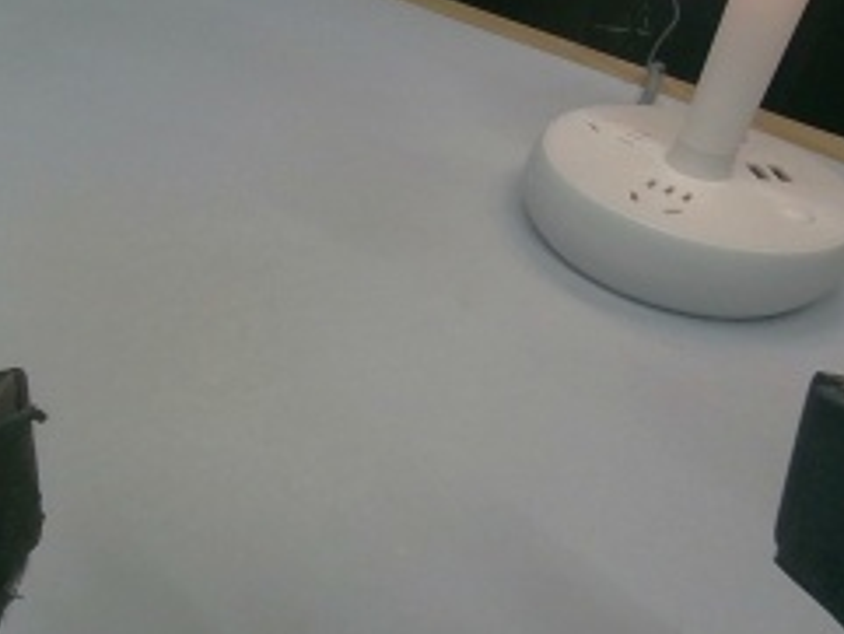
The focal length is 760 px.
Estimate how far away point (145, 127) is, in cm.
33.0
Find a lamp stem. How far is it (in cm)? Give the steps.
Position in the image: (733, 61)
Endpoints: (716, 36), (777, 63)
Size in pixels = sqrt((777 - 716)**2 + (63 - 36)**2) = 67 px
Physical size ~ 2.1 cm
Distance = focal length * physical size / size in pixels = 760 * 2.1 / 67 = 23.8 cm
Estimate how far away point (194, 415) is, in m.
0.203
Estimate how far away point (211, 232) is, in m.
0.272
